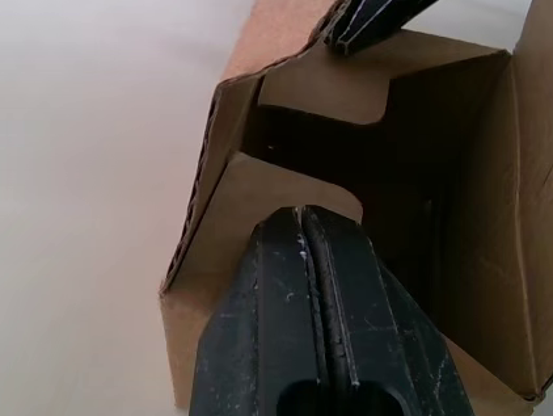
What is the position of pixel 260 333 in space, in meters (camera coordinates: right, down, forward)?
(-0.002, 0.015, 0.062)

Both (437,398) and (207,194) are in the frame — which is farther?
(207,194)

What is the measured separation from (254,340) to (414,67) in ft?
0.322

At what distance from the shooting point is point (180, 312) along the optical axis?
9.9cm

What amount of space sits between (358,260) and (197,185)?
0.103 ft

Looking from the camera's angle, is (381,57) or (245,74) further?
(381,57)

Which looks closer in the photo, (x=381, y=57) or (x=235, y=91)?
(x=235, y=91)

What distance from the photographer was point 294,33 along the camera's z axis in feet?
0.249

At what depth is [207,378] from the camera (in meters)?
0.061

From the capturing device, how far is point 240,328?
0.065m

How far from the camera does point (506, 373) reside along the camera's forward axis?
0.096 metres

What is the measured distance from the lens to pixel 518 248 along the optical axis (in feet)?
0.329

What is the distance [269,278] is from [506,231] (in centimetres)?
6.2

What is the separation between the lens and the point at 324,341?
6.3cm

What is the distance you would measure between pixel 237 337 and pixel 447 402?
25 millimetres

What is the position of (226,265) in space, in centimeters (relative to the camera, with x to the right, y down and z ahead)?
(-0.9, 1.0, 9.5)

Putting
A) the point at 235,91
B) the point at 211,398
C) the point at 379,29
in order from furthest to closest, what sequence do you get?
the point at 379,29, the point at 235,91, the point at 211,398

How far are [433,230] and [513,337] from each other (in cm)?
6.4

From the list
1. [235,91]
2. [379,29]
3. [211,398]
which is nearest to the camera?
[211,398]

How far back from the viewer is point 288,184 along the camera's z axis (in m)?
0.101

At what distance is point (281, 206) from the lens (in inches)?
3.90

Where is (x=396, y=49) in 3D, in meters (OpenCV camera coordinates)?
(0.032, -0.042, 0.137)
